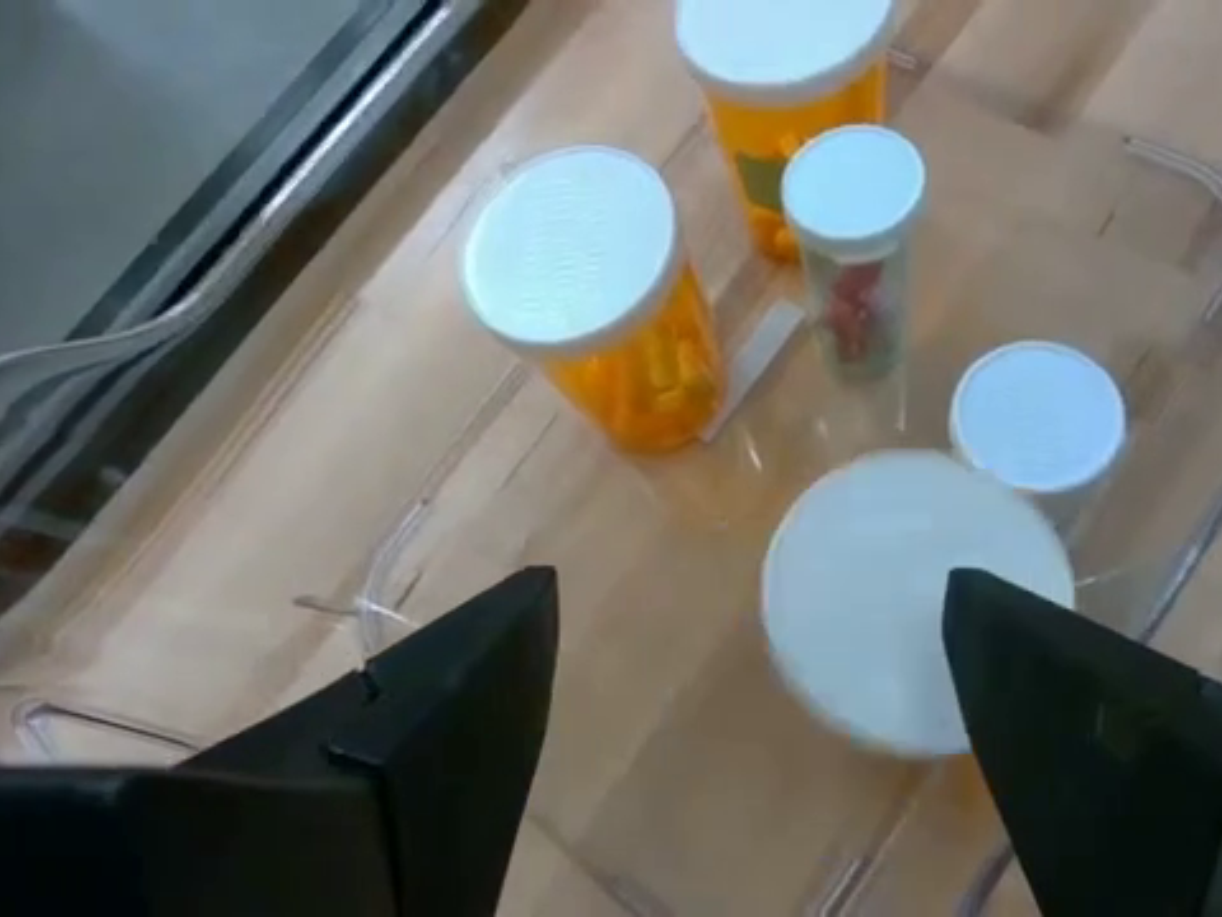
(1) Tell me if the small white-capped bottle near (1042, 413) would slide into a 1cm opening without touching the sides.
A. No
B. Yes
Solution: A
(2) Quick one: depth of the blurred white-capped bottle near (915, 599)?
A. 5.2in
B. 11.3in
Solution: A
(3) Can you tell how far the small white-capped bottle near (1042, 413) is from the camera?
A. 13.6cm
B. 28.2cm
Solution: A
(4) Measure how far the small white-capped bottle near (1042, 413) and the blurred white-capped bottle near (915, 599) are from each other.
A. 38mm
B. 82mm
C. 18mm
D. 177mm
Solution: A
